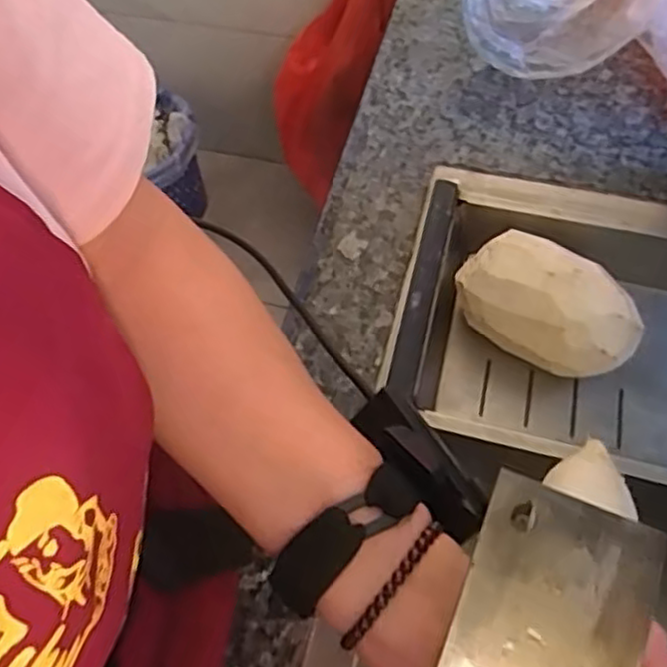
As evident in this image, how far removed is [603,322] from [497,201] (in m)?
0.131

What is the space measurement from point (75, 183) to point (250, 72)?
1.159m

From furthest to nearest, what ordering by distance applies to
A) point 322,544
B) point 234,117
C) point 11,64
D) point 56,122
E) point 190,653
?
point 234,117, point 190,653, point 322,544, point 56,122, point 11,64

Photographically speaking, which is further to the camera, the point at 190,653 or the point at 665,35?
the point at 665,35

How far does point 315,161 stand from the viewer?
111.5cm

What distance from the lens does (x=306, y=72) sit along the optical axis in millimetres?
1034

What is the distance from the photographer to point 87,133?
0.257 meters

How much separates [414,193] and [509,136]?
0.101 m

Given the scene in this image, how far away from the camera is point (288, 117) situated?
1.096 m

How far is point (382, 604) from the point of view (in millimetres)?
276

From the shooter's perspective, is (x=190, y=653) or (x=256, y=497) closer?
(x=256, y=497)

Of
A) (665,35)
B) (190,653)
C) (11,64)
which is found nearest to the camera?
(11,64)

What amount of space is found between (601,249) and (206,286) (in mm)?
344

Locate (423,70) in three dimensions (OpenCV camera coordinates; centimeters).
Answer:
(8.4, -24.5, 60.5)

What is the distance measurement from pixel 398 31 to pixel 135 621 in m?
0.533

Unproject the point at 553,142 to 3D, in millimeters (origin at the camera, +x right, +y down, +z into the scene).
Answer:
(187, -162, 560)

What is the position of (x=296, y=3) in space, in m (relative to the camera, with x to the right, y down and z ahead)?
(-0.066, -0.580, 1.126)

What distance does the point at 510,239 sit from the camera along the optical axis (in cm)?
50.7

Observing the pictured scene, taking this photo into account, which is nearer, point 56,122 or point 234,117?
point 56,122

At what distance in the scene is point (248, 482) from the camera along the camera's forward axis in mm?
292

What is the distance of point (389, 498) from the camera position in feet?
0.946

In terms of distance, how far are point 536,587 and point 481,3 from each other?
0.483 meters

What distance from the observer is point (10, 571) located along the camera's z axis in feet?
0.610
